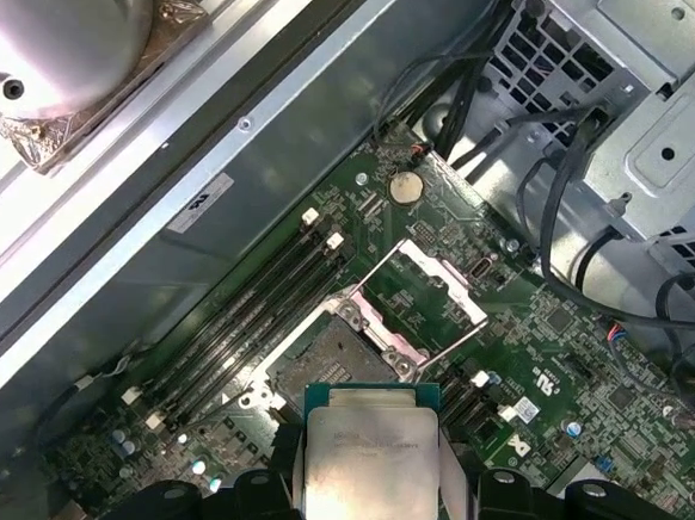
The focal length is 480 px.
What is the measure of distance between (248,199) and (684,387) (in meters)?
0.269

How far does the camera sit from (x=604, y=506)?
10.0cm

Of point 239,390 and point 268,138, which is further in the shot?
point 239,390

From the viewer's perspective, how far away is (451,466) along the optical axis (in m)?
0.135

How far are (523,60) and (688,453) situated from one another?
0.823 ft

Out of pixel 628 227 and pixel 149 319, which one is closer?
pixel 628 227

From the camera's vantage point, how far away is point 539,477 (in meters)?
0.280

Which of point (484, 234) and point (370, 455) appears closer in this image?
point (370, 455)

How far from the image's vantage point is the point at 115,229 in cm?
14.3

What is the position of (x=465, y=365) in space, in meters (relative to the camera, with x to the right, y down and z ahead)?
(0.066, 0.060, 0.267)

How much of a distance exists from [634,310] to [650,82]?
0.147 metres

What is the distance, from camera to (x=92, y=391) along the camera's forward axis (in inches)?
10.42

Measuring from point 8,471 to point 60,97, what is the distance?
0.720 feet

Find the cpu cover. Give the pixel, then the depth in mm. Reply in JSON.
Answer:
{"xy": [450, 283], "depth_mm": 269}

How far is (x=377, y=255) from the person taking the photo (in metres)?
0.291

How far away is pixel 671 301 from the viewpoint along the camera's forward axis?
301 mm

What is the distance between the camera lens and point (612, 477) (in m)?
0.279

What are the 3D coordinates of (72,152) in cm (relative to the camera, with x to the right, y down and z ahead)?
(-19.0, -7.5, 32.3)
